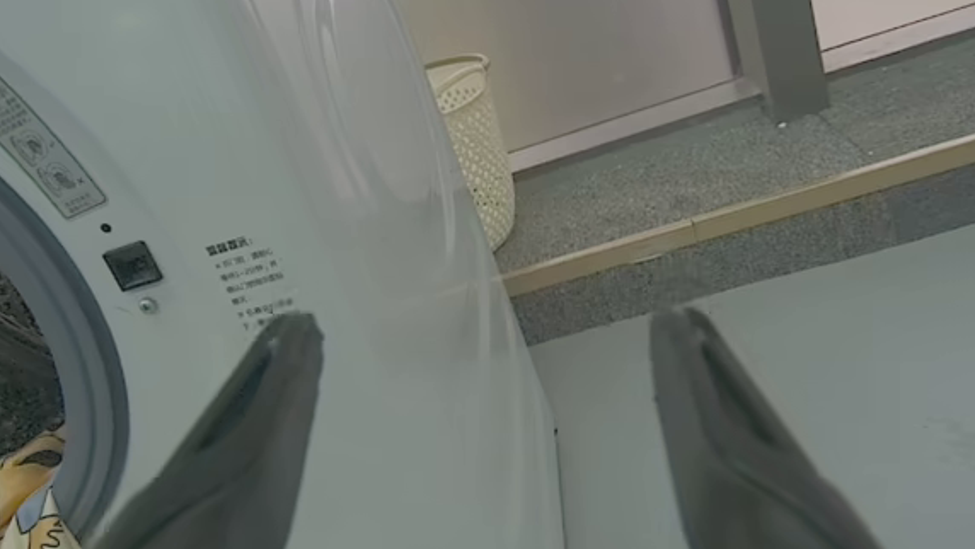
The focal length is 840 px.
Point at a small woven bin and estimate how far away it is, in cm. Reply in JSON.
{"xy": [464, 70], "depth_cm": 108.1}
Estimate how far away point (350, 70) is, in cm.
53.3
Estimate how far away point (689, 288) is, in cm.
113.6
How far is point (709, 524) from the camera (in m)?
0.091
